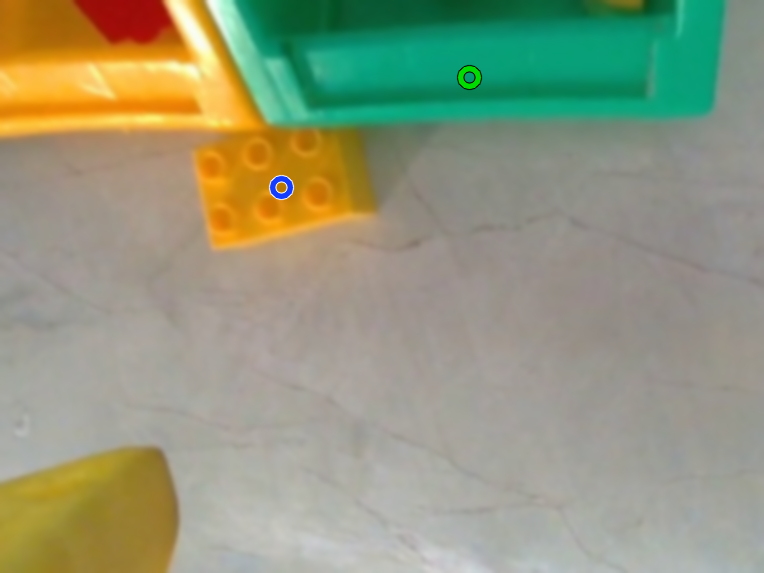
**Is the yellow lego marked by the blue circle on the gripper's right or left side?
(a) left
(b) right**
a

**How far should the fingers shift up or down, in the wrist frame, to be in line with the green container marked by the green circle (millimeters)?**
17 mm up

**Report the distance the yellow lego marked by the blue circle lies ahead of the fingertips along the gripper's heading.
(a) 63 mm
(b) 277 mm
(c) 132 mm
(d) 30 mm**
c

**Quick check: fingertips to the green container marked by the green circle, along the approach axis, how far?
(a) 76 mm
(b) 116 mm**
b

